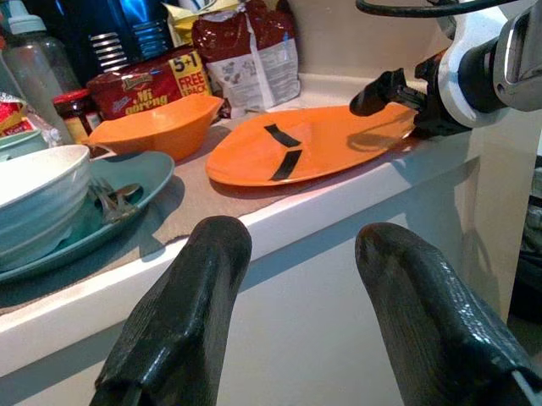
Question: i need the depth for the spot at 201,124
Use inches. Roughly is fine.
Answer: The depth of the spot at 201,124 is 17 inches.

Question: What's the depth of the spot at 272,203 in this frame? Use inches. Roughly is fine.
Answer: The spot at 272,203 lies at roughly 12 inches from the camera.

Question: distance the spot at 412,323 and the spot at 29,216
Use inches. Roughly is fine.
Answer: In the real scene, the spot at 412,323 and the spot at 29,216 are separated by 11 inches, point to point.

